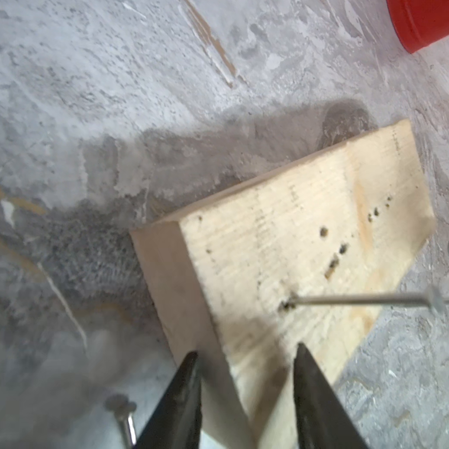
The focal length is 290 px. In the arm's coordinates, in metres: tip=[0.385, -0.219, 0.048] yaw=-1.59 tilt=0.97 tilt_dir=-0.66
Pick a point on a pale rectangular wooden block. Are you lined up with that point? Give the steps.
Pale rectangular wooden block: pixel (325, 226)
Going straight down, the gripper lands at: (247, 359)
Gap right in the picture ≈ 0.036 m
Gap up in the picture ≈ 0.043 m
Picture right, in the arm's axes = (cos(yaw), sin(yaw)) = (cos(-1.59), sin(-1.59)) = (-0.019, -1.000)
Picture up, in the arm's axes = (-sin(yaw), cos(yaw)) = (1.000, -0.019)
Move = gap right * picture right + gap up * picture up = 0.036 * (-0.019, -1.000) + 0.043 * (1.000, -0.019) = (0.042, -0.037) m
New position = tip + move = (0.385, -0.219) + (0.042, -0.037) = (0.427, -0.256) m
Distance to move = sqrt(0.042^2 + (-0.037)^2) = 0.056 m
Lined up (within 0.02 m)? 0.056 >= 0.02, so no
